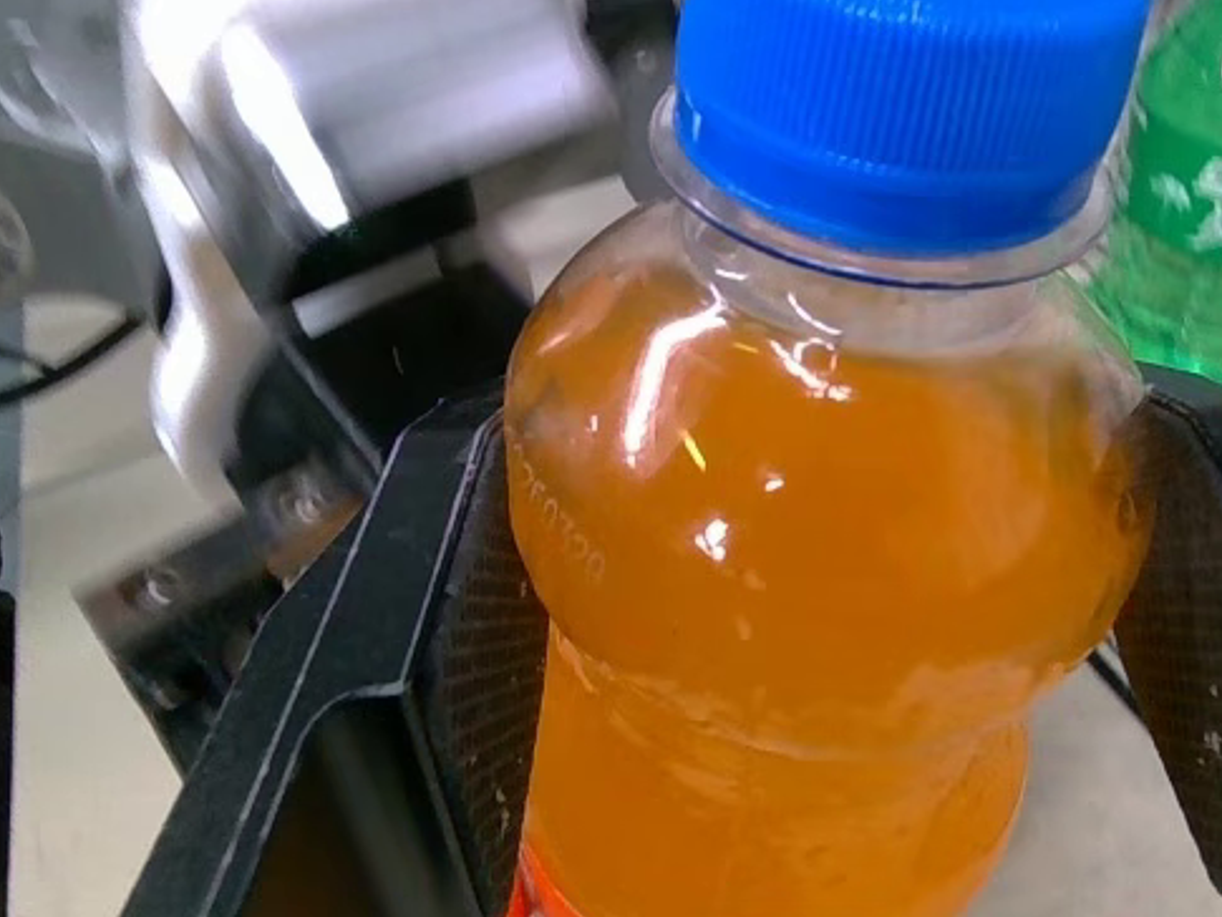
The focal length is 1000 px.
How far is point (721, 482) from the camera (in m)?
0.069
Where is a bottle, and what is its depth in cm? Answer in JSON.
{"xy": [830, 515], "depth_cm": 6.8}
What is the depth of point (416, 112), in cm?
9.5
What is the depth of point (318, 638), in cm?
6.3
